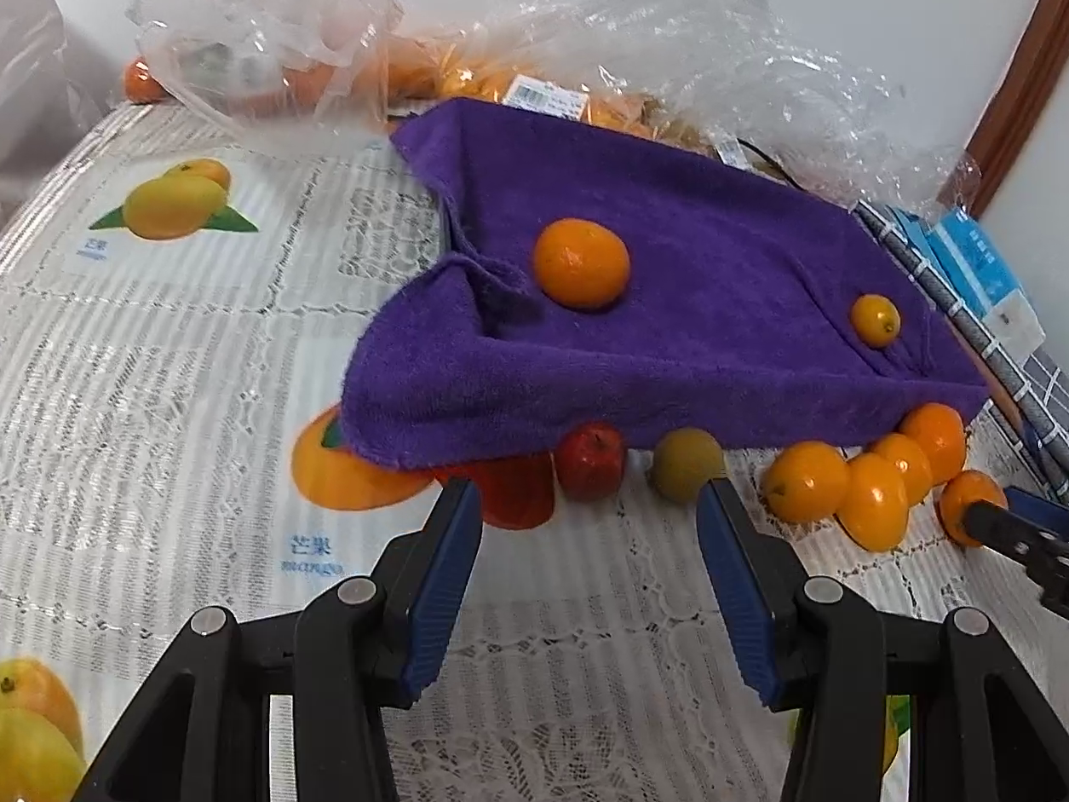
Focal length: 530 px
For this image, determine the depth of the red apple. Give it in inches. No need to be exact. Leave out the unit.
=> 6
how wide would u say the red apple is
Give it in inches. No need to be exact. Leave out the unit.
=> 1
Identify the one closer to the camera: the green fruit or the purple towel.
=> green fruit
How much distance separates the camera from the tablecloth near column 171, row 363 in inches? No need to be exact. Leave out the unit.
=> 5
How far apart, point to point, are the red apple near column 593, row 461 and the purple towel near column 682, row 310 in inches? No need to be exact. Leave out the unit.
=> 5
